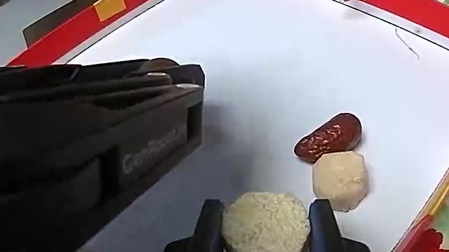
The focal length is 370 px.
Would turning the camera left reduce the error in centring the pale grainy white chunk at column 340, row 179? no
Would the centre of the photo get closer to the red date if the red date were nudged slightly rightward? no
